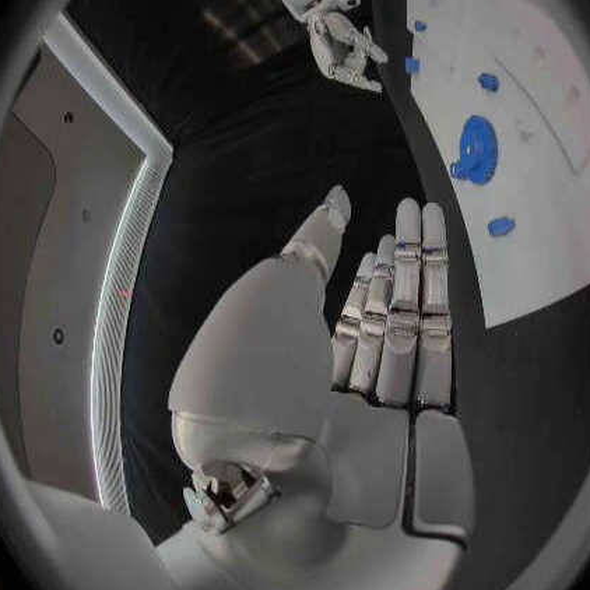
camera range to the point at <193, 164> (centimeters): 123.4
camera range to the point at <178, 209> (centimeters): 115.1
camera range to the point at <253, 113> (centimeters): 112.7
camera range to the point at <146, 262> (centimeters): 116.3
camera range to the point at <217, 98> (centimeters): 111.2
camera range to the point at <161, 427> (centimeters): 82.0
